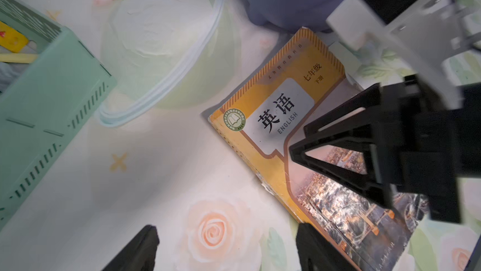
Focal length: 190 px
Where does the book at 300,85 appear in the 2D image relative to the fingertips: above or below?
above
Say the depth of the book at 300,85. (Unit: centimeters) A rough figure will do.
26
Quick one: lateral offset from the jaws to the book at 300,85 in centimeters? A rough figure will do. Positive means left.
-10
